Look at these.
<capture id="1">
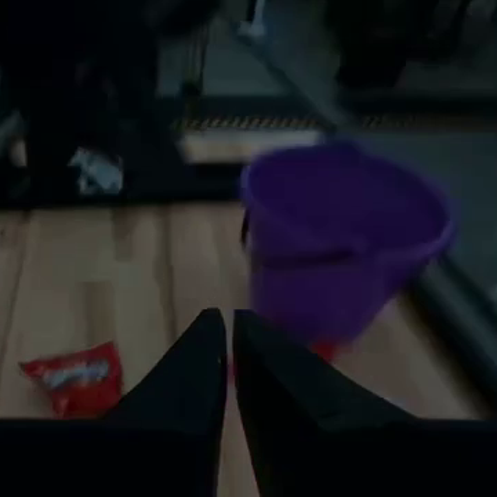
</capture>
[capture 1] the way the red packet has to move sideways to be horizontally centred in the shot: right.
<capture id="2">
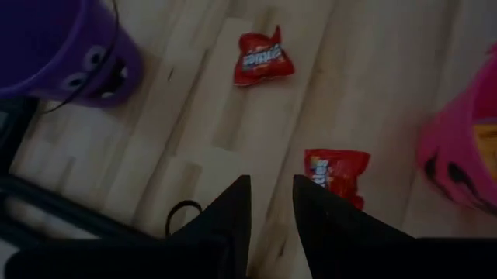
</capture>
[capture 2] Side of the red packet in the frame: right.
